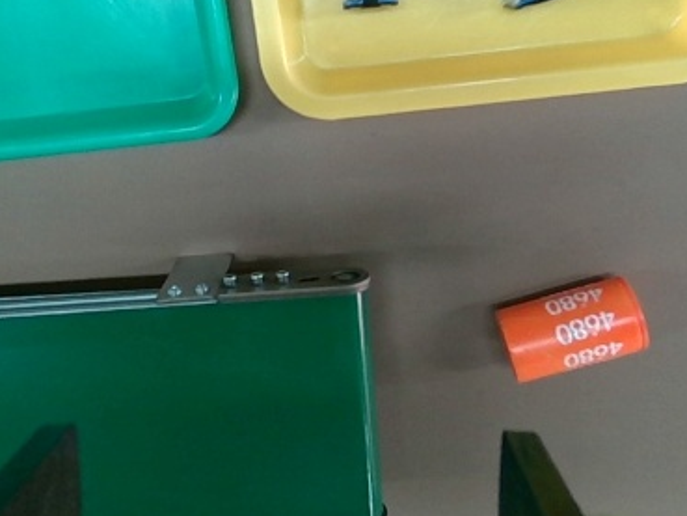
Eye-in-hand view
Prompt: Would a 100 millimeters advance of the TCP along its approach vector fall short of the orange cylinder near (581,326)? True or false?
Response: true

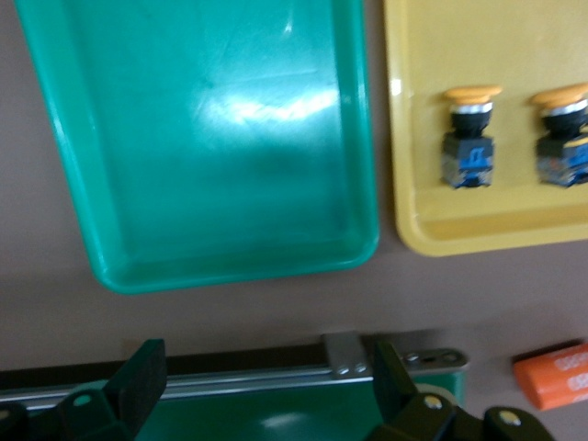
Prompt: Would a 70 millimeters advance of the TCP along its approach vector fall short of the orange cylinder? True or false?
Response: true

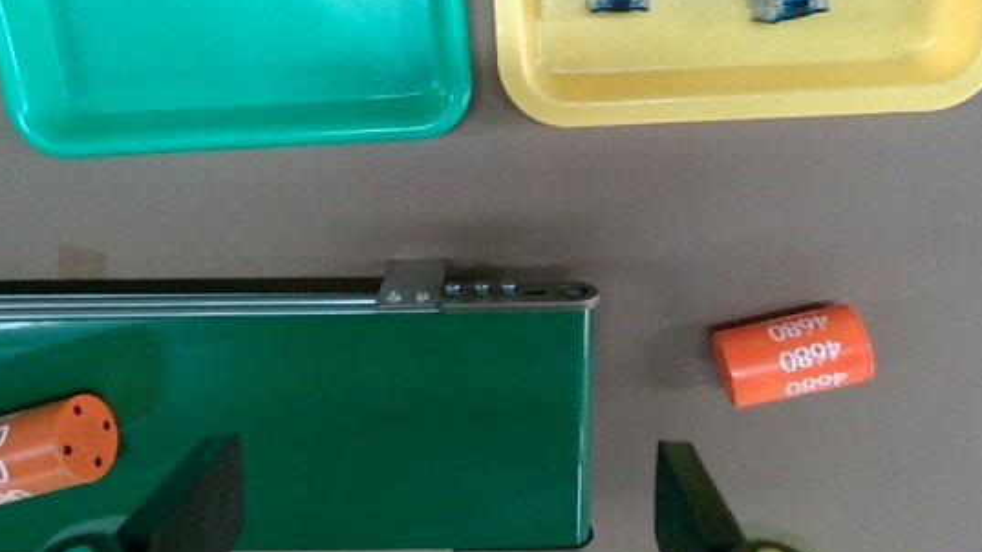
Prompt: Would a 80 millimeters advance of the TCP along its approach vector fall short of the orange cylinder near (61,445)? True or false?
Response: true

